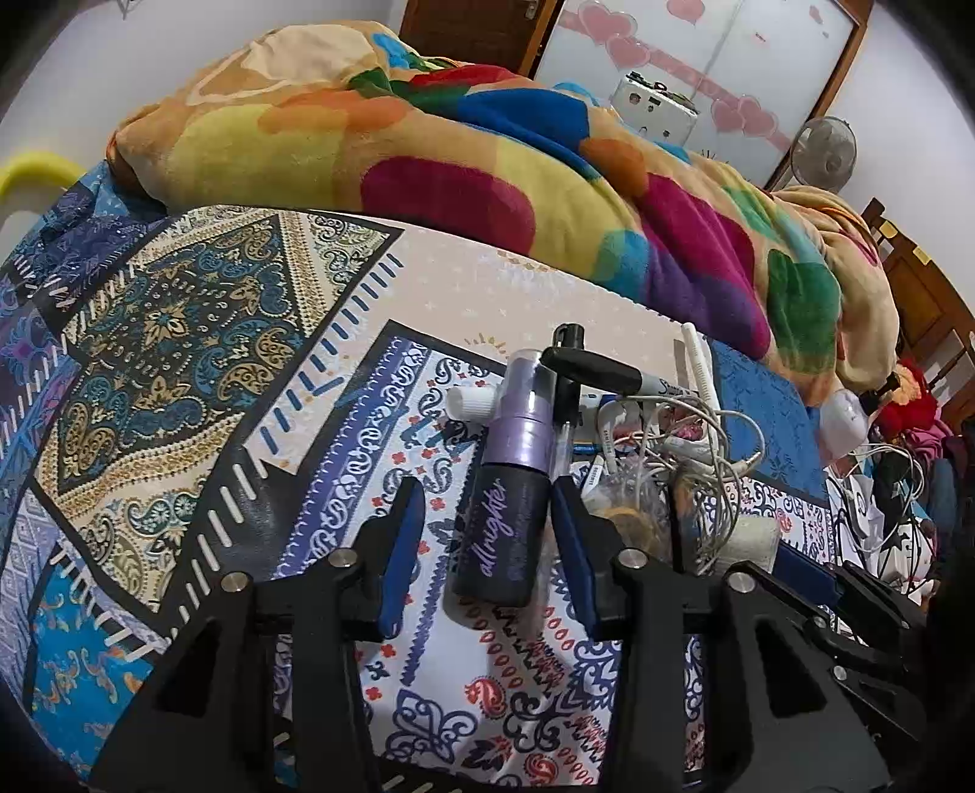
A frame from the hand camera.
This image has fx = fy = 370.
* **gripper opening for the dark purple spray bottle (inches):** 0.9
